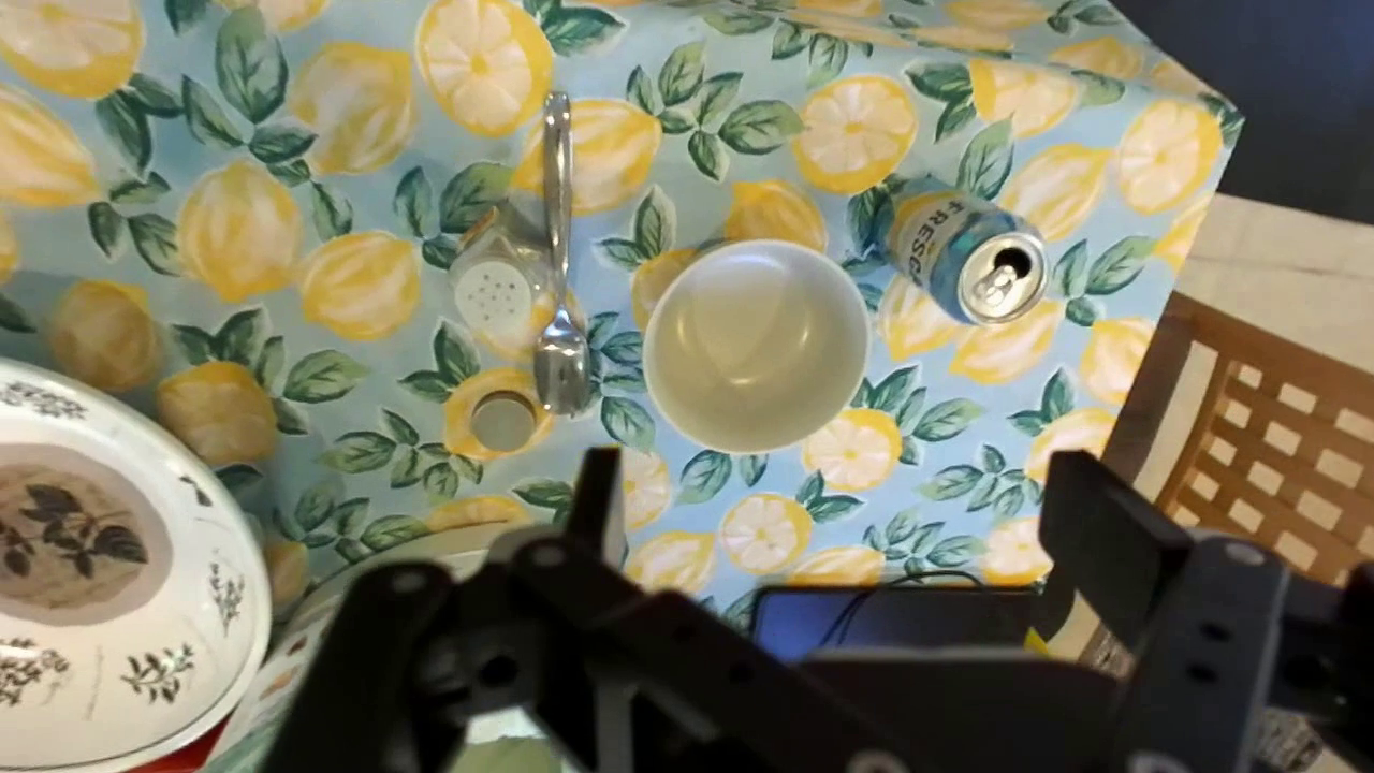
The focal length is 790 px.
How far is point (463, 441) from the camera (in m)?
0.56
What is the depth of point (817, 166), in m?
0.51
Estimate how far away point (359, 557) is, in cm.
58.2
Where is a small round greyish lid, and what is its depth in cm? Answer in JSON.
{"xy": [503, 422], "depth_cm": 54.6}
